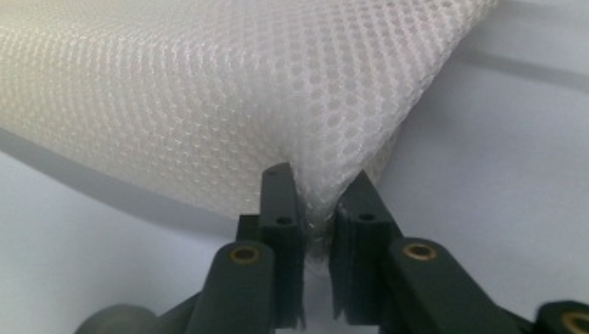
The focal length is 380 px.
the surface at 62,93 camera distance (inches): 5.3
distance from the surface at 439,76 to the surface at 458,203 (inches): 2.5
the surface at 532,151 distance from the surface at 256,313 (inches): 5.1
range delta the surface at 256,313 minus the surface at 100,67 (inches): -2.8
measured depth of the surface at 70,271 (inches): 4.8
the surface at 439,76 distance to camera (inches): 6.6
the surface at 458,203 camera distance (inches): 5.2
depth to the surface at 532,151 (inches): 5.6
